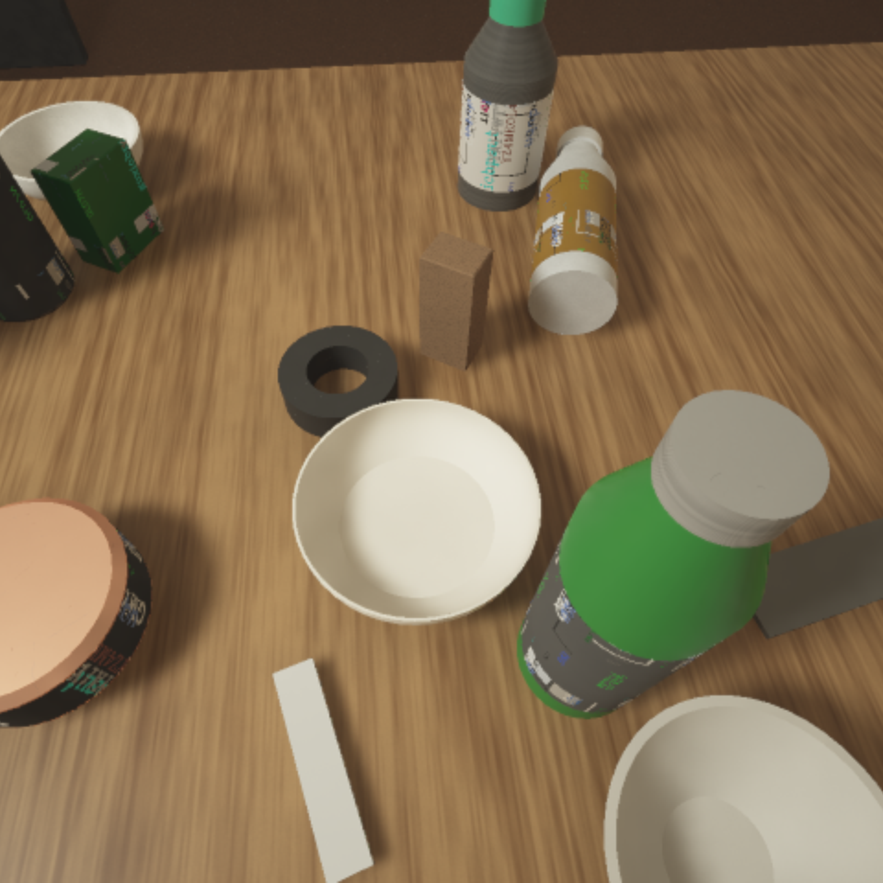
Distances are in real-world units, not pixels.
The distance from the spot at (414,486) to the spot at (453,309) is 8.9 cm.
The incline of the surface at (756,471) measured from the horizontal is 0°.
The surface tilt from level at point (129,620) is 90°.
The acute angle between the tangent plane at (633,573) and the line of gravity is 21°.
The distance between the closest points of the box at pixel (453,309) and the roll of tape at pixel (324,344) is 1.9 cm.
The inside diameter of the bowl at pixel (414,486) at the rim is 10.4 cm.
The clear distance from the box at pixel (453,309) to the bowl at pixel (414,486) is 4.3 cm.
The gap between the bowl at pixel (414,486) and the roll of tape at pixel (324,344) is 0.6 cm.
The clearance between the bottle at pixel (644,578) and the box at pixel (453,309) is 13.0 cm.
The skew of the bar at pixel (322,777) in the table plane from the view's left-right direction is 67°.
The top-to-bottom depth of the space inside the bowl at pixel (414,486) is 2.4 cm.
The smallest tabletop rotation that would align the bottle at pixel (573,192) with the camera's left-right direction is 81°.
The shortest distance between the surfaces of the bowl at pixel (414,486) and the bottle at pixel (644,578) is 1.0 cm.
